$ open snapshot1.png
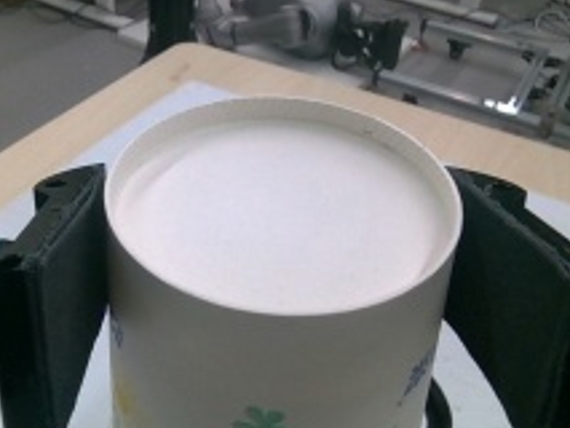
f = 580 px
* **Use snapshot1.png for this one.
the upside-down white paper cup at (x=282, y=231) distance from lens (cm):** 9.1
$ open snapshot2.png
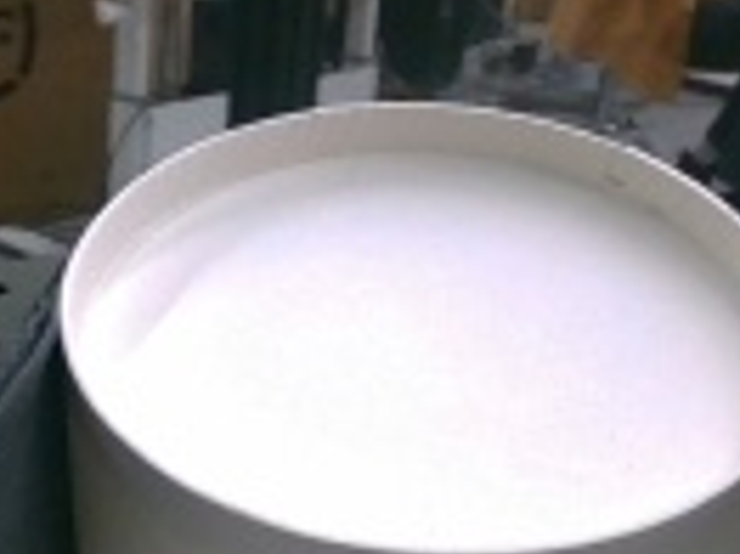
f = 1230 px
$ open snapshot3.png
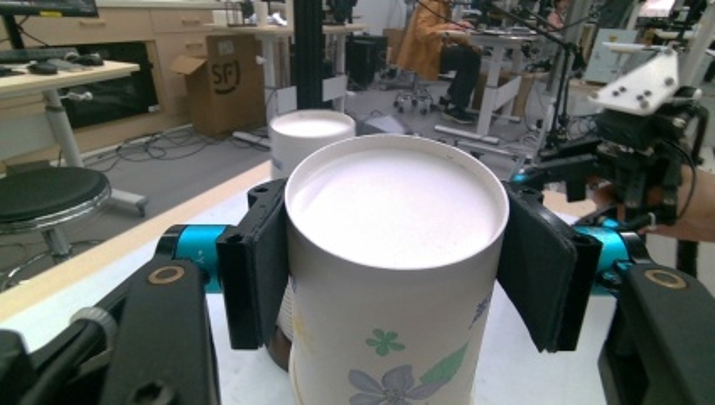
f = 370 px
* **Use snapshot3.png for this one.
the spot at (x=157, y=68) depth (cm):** 243.1
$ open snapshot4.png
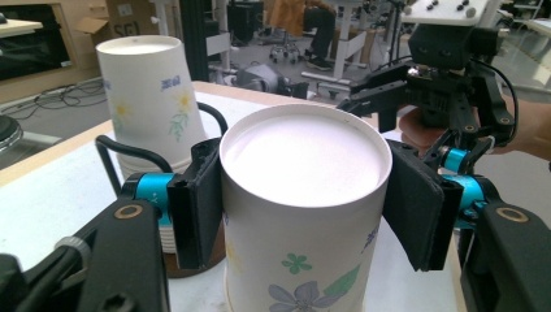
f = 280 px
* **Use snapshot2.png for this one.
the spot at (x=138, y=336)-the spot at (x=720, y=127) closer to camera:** spot at (x=138, y=336)
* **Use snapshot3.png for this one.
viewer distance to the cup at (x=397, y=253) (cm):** 8.2
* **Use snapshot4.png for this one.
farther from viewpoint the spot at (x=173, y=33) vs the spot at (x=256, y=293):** spot at (x=173, y=33)
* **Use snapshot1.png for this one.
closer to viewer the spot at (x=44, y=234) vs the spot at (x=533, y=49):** spot at (x=44, y=234)
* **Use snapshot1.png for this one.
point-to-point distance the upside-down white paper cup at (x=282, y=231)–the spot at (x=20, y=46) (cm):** 212.9
